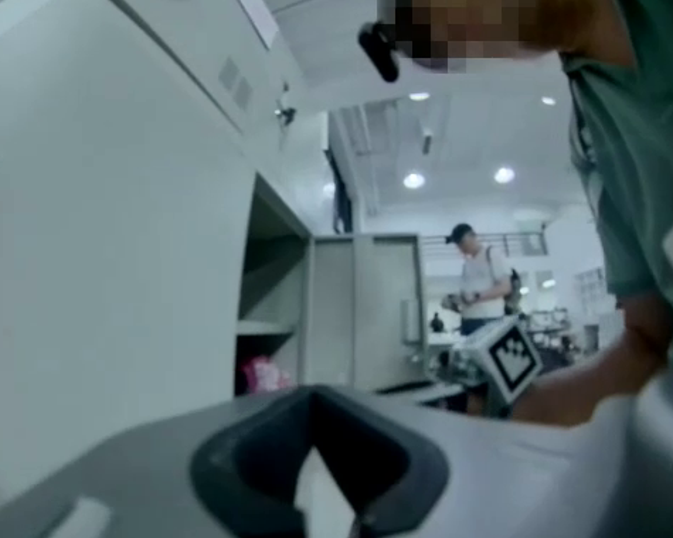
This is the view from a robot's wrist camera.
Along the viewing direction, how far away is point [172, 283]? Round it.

The camera is 14 cm from point [172, 283].

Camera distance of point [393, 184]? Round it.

That's 590 cm.

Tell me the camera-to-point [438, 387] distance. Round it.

Approximately 19 cm.

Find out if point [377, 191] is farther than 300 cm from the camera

yes

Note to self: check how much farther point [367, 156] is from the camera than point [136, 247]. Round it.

Something like 460 cm.

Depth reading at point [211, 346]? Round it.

Close to 18 cm.

